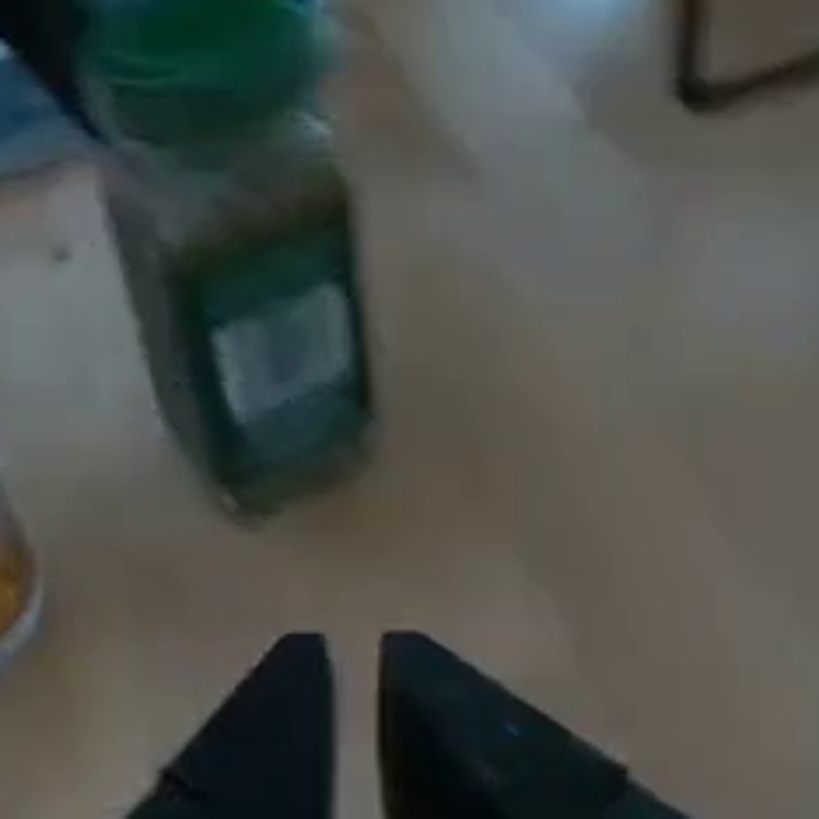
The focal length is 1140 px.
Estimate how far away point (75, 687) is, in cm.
24.3
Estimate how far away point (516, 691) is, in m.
0.226
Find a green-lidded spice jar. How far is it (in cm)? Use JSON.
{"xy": [201, 54], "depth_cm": 20.7}
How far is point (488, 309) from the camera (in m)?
0.310
